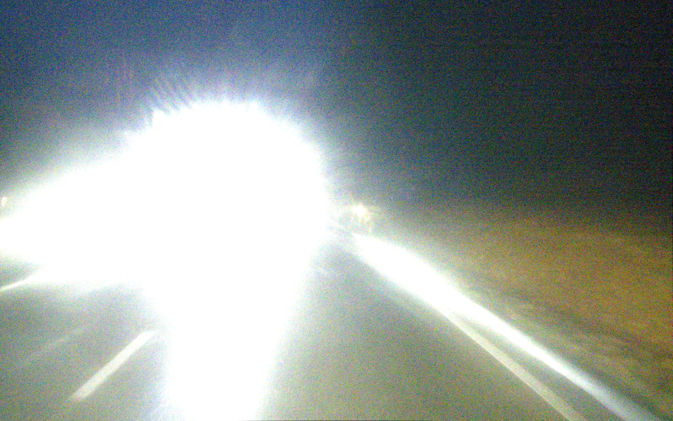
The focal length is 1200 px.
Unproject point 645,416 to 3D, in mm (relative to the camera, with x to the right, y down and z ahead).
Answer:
(2034, 1365, 7856)

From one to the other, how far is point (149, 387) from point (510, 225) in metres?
17.6

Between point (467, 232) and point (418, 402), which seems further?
point (467, 232)

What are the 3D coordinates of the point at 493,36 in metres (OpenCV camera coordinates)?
(4.88, -5.15, 36.78)

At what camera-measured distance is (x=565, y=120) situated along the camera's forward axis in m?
30.3

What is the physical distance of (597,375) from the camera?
9.48 m

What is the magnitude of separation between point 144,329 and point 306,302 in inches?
158

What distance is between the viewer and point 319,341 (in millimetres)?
12282

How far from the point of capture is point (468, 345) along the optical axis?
11.8 meters

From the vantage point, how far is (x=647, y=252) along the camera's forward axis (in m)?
15.3

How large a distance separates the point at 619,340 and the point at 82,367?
5239 millimetres

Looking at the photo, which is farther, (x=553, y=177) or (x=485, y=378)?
(x=553, y=177)

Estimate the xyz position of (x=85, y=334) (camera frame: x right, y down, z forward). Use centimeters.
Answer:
(-259, 132, 1247)

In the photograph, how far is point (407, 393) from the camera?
9.16 meters

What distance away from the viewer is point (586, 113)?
3087cm

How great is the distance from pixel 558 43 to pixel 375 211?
1420 centimetres

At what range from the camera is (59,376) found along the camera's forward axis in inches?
385

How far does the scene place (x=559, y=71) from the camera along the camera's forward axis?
3628 cm

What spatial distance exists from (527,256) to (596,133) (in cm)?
1057

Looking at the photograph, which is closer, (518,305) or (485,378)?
(485,378)

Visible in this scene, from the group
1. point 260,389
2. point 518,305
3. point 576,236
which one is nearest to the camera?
point 260,389

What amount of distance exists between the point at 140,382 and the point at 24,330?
392cm

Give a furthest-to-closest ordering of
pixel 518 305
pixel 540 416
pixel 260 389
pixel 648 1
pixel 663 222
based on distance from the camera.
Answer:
pixel 648 1
pixel 663 222
pixel 518 305
pixel 260 389
pixel 540 416
